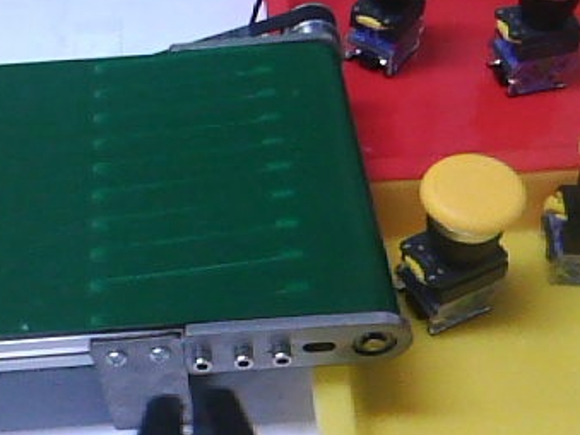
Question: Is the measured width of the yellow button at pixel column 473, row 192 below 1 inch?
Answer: no

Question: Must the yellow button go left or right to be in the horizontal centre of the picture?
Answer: left

